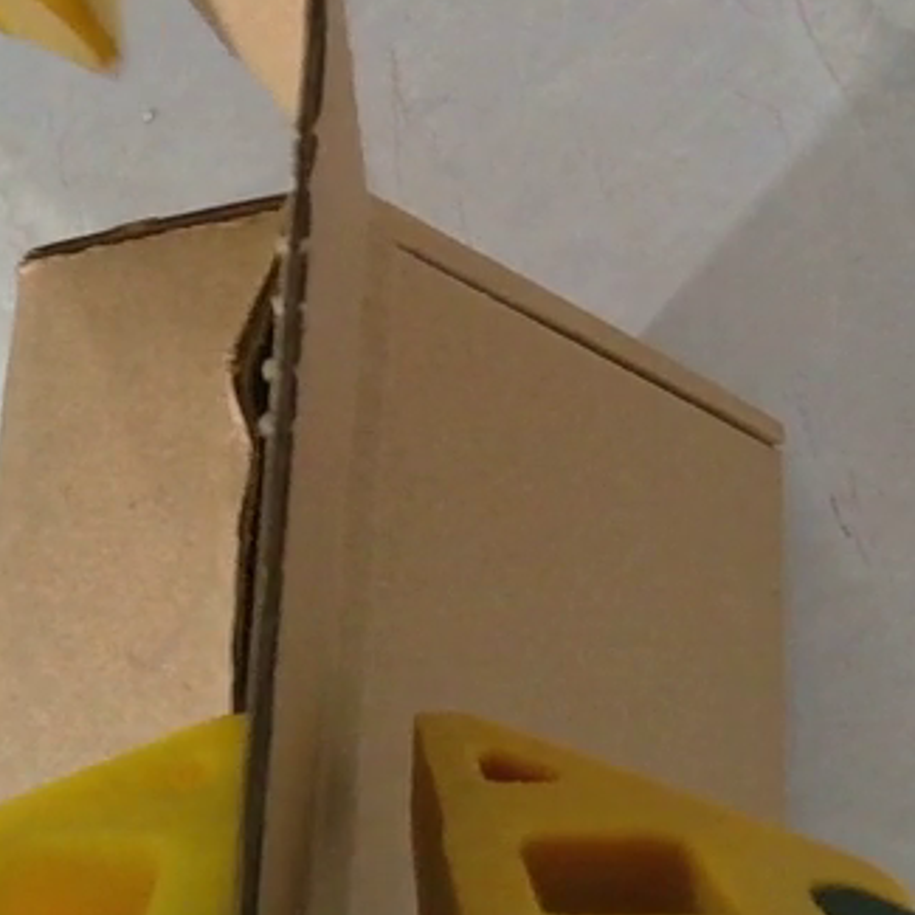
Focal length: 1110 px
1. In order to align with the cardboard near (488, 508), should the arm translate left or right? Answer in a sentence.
Relative to my fingers, the cardboard near (488, 508) is on my right.
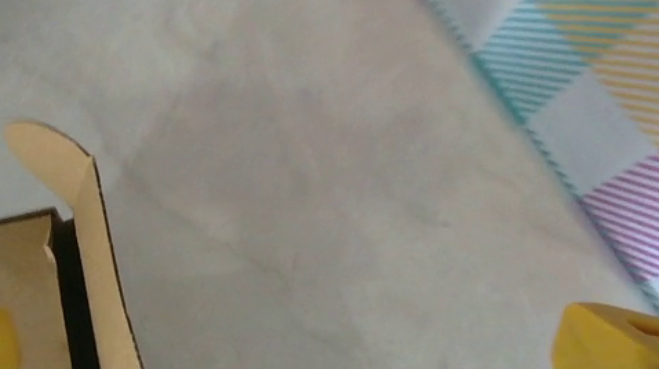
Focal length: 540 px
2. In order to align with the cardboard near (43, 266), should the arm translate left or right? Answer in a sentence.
Relative to my fingers, the cardboard near (43, 266) is on my left.
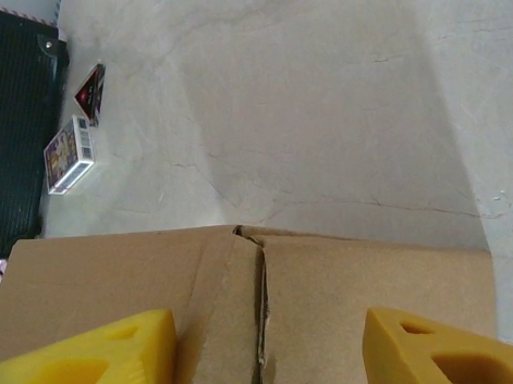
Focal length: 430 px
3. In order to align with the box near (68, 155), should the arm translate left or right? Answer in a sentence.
Relative to my fingers, the box near (68, 155) is on my left.
